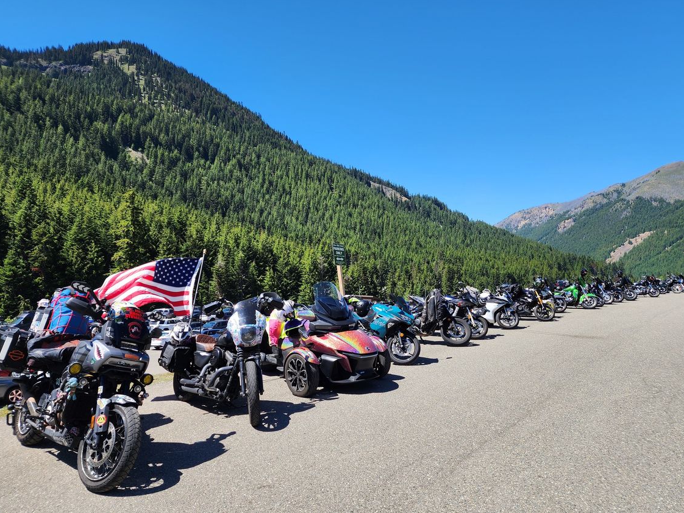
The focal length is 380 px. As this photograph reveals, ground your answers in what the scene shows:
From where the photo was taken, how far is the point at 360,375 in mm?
6746

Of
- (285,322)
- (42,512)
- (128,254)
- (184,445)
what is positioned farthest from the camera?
(128,254)

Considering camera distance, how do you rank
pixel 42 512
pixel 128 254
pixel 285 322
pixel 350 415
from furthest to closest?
pixel 128 254 → pixel 285 322 → pixel 350 415 → pixel 42 512

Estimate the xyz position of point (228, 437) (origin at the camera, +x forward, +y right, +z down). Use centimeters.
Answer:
(479, -145, 230)

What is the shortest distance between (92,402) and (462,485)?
3842 millimetres

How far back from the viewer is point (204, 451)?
4360 mm

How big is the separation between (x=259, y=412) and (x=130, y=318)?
2.10 m

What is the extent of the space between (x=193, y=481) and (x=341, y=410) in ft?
8.30

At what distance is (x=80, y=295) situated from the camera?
4520mm

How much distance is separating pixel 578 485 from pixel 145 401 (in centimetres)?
623

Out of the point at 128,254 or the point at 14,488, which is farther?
the point at 128,254

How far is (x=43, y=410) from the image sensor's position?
4.10 m

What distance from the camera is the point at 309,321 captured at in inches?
289

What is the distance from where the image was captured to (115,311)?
4194mm

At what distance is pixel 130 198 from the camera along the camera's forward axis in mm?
42510

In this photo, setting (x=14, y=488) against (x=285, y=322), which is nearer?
(x=14, y=488)

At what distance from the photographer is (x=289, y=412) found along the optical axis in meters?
5.76

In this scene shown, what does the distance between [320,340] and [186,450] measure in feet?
10.0

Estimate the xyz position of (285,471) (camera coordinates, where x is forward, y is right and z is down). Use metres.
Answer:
(3.85, -0.58, 2.19)

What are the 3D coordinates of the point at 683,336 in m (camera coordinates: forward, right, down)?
(11.45, 10.14, 2.39)

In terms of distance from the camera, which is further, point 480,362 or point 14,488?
point 480,362

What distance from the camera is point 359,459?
4.06 m

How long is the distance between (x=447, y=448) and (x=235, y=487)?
229 centimetres
